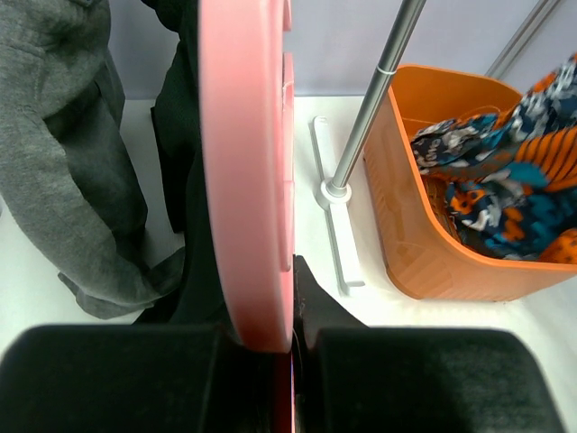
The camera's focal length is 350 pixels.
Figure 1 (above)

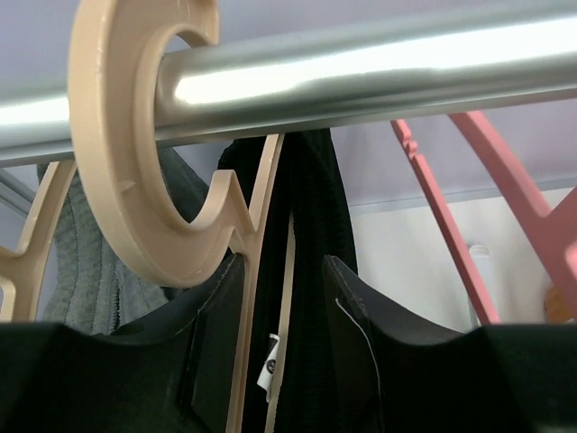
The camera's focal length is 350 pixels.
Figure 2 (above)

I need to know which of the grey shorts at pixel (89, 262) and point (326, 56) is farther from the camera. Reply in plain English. Of the grey shorts at pixel (89, 262) and point (326, 56), the one farther from the camera is the grey shorts at pixel (89, 262).
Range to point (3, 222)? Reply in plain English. The distance from the camera to point (3, 222) comes out to 522 millimetres.
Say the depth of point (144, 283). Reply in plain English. From the lens, point (144, 283) is about 229 millimetres away.
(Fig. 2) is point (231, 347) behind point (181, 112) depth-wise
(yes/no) yes
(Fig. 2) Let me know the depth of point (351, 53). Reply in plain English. Point (351, 53) is at a depth of 72 millimetres.
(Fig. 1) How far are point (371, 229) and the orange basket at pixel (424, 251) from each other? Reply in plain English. Measured point to point, point (371, 229) and the orange basket at pixel (424, 251) are 152 millimetres apart.
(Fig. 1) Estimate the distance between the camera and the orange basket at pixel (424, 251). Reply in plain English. The camera sees the orange basket at pixel (424, 251) at a depth of 443 millimetres.
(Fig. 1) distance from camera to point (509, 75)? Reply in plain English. The distance between the lens and point (509, 75) is 848 millimetres.
